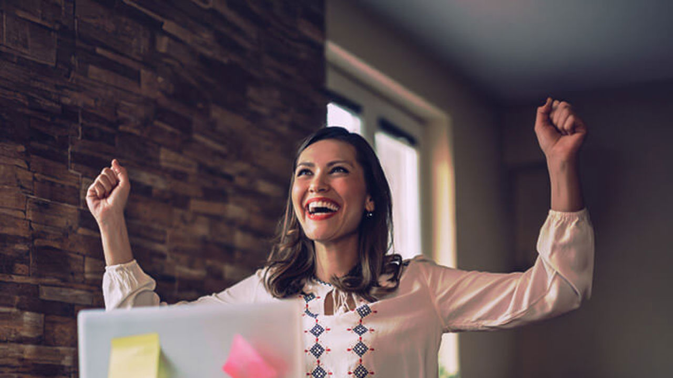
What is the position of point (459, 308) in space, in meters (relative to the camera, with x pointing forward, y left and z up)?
(1.67, -0.27, -0.26)

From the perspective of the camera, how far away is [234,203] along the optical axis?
2666 millimetres

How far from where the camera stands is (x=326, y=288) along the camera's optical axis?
5.73 ft

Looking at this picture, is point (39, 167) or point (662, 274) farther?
point (662, 274)

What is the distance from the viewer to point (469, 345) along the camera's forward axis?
514 centimetres

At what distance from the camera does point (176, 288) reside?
2312 mm

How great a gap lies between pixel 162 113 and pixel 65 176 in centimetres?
47

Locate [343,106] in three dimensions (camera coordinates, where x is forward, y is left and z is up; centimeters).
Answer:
(392, -4, 43)

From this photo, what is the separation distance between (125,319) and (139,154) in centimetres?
117

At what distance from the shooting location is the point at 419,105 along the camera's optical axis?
4.85 metres

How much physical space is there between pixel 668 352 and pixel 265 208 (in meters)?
4.15

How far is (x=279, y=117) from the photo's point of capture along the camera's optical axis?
2984 millimetres

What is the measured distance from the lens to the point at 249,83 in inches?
111

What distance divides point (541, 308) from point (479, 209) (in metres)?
4.12

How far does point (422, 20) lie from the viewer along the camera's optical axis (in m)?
4.23

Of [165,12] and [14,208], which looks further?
[165,12]

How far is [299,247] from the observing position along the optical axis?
187 centimetres

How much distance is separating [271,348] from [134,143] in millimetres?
1260

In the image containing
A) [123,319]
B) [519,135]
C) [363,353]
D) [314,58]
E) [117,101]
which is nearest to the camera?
[123,319]

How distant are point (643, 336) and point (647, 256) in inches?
24.3

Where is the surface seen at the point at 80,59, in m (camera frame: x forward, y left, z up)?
(1.97, 0.66, 0.33)

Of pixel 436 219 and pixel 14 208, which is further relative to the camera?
pixel 436 219

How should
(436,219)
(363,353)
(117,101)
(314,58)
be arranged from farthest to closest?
(436,219) → (314,58) → (117,101) → (363,353)
